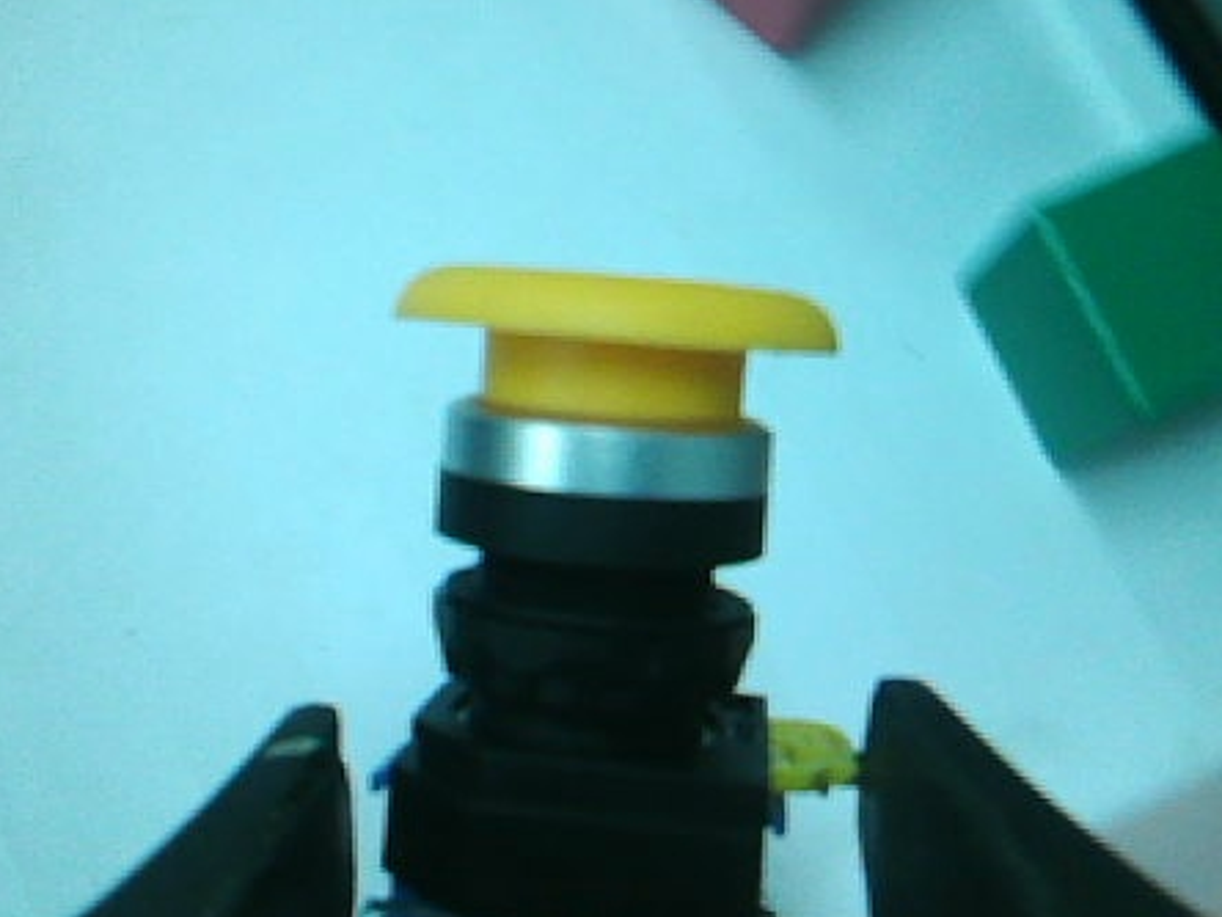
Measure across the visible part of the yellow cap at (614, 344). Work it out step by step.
Physical size ≈ 1.1 cm
Endpoints: (609, 420), (620, 278)
Size in the image = sqrt((620 - 609)^2 + (420 - 278)^2) = 142 px
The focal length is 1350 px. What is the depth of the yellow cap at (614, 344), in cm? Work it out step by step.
Depth = focal length * physical size / size in the image = 1350 * 1.1 / 142 = 10.5 cm
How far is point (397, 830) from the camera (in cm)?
10.5
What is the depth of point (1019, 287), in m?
0.305
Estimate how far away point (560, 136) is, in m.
0.334
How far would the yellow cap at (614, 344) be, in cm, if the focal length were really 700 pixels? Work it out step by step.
Depth = focal length * physical size / size in the image = 700 * 1.1 / 142 = 5.4 cm
